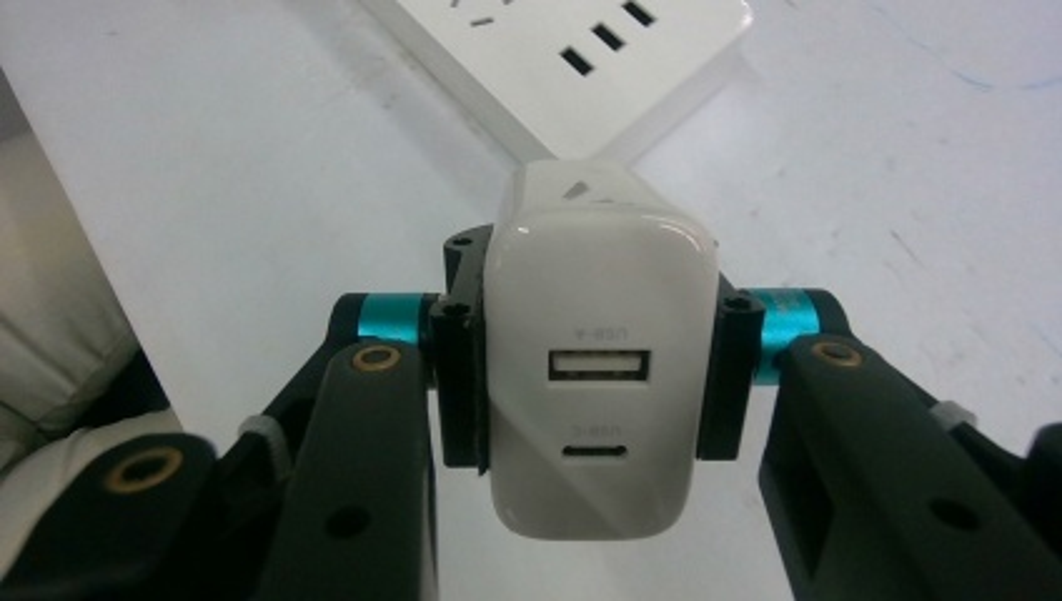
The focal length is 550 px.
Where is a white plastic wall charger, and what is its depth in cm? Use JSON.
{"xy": [602, 269], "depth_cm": 7.9}
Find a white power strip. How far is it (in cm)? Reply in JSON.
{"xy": [577, 73], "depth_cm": 17.7}
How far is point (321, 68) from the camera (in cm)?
21.8
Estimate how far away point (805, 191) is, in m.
0.195
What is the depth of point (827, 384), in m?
0.071
